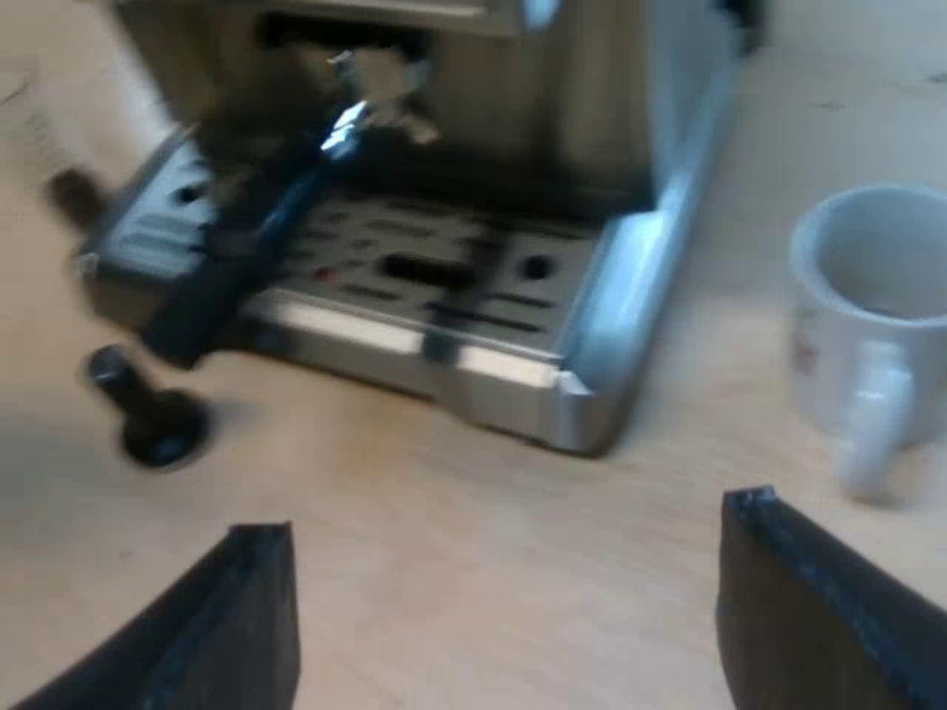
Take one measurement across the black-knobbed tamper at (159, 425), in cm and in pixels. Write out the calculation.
True size ≈ 6.9 cm
Endpoints: (92, 382), (198, 450)
Size in pixels = √((198 − 92)² + (450 − 382)²) = 126 px
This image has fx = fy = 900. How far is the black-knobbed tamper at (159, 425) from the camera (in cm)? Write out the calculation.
Depth = focal length × true size / size in pixels = 900 × 6.9 / 126 = 49.3 cm
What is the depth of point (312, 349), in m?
0.487
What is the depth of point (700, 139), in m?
0.519
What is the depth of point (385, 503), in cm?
45.7
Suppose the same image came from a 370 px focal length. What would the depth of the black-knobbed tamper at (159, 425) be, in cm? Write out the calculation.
Depth = focal length × true size / size in pixels = 370 × 6.9 / 126 = 20.3 cm
